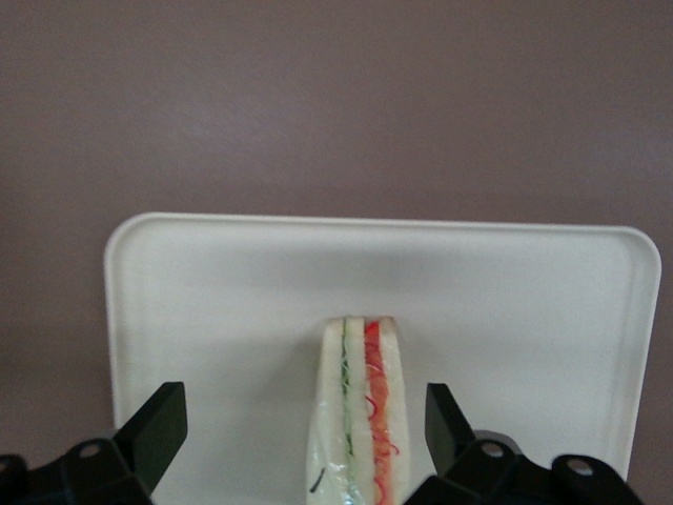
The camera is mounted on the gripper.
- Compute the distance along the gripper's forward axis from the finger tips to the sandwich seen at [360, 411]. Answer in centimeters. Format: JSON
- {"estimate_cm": 7.6}
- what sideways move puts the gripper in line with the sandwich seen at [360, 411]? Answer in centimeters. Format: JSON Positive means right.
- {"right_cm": 2.5}
